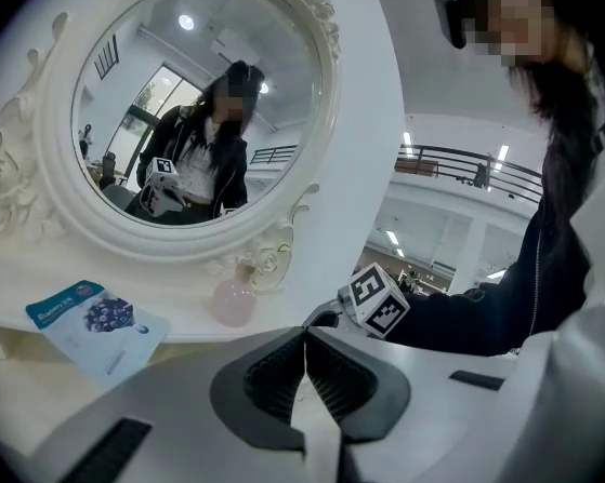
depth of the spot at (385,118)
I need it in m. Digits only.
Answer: 0.61
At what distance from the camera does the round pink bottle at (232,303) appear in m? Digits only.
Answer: 0.24
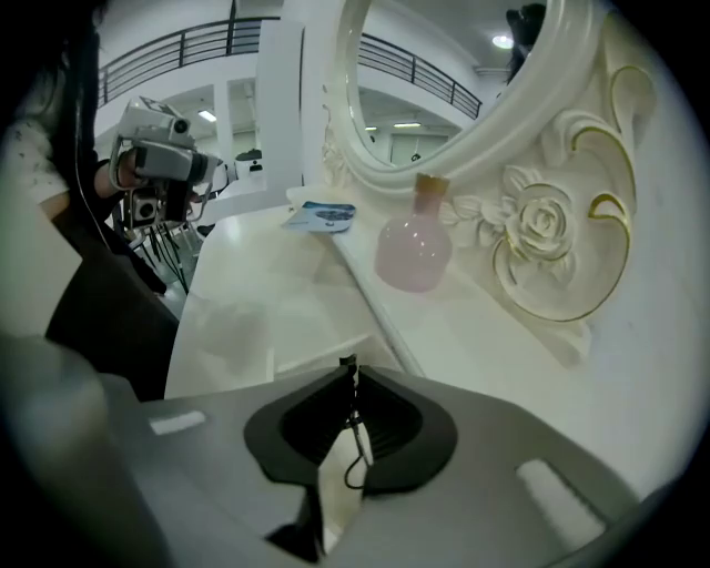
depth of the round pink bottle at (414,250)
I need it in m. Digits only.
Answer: 0.14
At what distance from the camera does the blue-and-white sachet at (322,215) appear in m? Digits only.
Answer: 0.29
